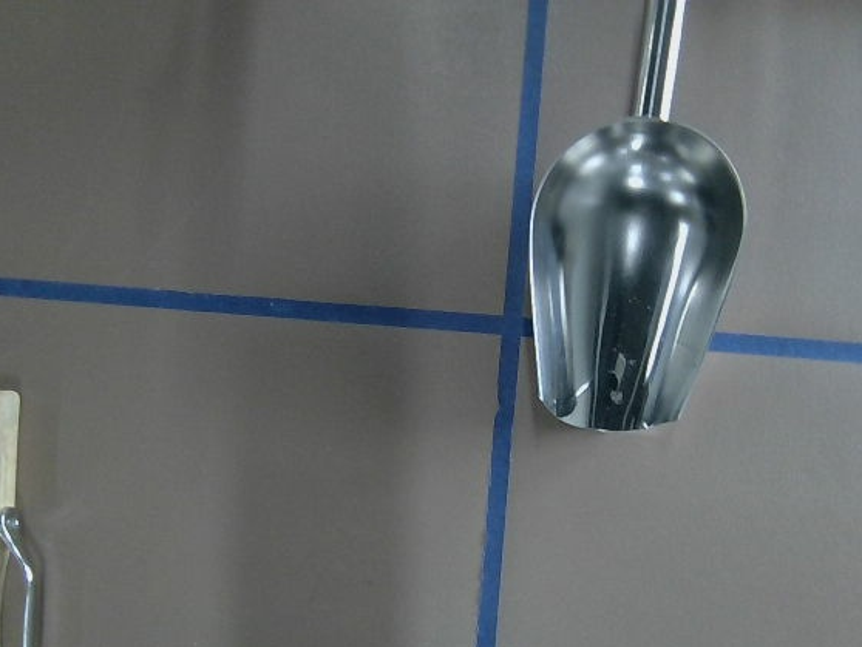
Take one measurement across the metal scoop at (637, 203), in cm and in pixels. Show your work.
Physical size ≈ 17.9 cm
Endpoints: (637, 81), (637, 428)
Apparent size = 428 − 81 = 347 px
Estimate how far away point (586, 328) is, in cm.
34.4
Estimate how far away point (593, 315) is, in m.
0.343
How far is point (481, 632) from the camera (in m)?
0.370
